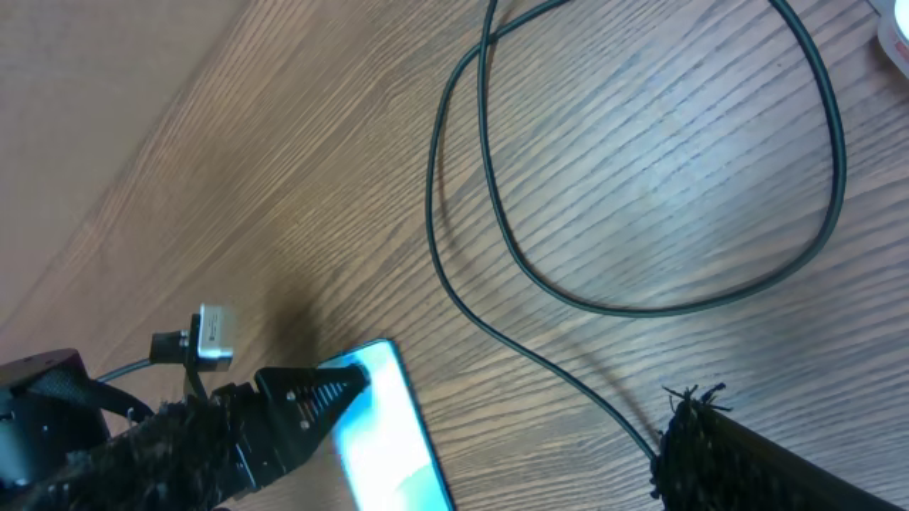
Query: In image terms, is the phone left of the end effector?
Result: yes
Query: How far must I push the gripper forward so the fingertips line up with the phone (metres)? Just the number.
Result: 0.204
